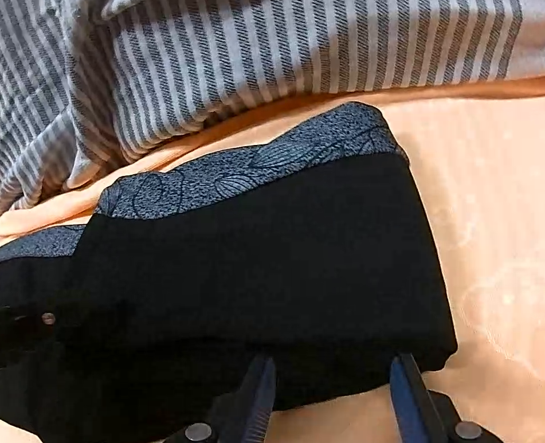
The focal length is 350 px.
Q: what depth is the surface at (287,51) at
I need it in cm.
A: 22.1 cm
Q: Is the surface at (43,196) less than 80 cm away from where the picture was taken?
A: Yes
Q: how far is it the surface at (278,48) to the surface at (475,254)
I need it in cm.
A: 18.1 cm
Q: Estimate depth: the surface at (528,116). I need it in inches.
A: 8.0 in
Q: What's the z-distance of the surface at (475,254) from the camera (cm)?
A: 16.9 cm
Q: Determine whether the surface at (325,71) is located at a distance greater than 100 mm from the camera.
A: Yes
